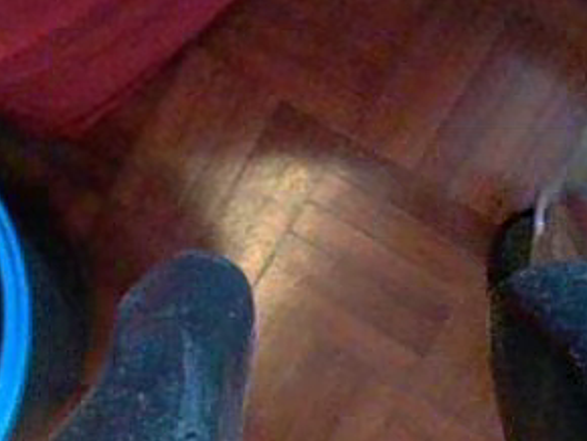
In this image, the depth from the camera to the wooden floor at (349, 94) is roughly 22.1 inches.
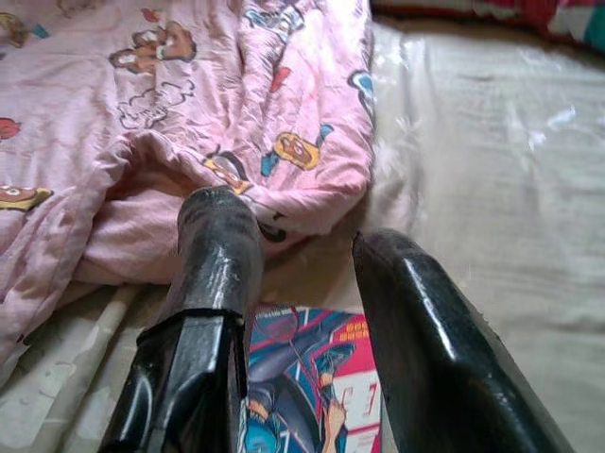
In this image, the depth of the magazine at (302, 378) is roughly 12.9 inches.
